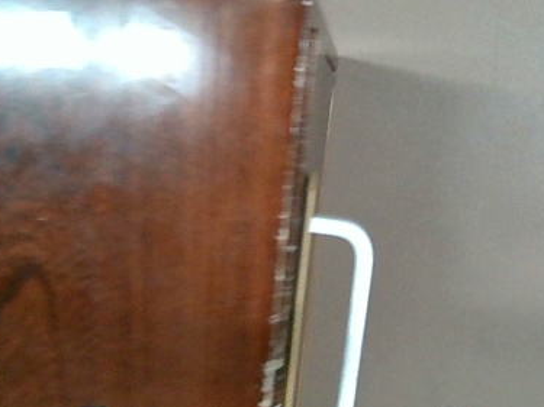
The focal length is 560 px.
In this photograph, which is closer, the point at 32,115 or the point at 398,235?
the point at 32,115

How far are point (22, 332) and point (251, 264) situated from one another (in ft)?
0.33

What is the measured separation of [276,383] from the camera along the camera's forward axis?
0.738 ft

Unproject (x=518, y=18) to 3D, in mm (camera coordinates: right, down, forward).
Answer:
(170, -128, 381)

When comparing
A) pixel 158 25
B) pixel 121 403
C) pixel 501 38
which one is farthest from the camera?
pixel 501 38

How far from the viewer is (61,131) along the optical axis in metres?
0.22

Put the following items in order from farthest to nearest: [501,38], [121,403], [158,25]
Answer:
[501,38] > [121,403] > [158,25]

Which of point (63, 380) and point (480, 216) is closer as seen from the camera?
point (63, 380)

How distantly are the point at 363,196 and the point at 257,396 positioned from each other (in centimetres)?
22.4

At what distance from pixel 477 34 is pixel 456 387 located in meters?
0.26

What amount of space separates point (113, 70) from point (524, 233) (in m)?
0.31

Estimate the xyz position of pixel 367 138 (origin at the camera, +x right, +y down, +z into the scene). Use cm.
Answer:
(7.0, -4.7, 40.9)

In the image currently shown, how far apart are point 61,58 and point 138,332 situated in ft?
0.35

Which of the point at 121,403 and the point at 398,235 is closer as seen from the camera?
the point at 121,403

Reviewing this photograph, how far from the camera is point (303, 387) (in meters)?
0.44

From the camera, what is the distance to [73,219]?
0.22m

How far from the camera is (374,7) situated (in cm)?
39.6

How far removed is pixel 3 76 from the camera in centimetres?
21.9

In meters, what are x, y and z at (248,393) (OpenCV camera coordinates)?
(-0.009, 0.075, 0.220)

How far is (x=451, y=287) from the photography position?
413mm

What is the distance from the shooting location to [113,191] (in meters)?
0.22

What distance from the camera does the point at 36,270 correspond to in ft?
0.75

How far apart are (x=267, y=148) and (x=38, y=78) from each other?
90mm
